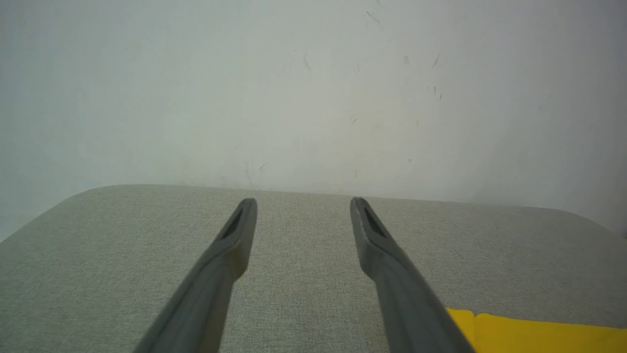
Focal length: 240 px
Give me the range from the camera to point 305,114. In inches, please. About 20.9 inches from the camera.
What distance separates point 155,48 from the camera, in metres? The depth is 0.459 metres.
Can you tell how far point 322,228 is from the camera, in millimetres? The depth is 349 millimetres.
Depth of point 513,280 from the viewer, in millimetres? Roughly 283 millimetres.
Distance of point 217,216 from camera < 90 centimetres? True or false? True.
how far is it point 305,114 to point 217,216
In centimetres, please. About 28.6 centimetres, straight-line.
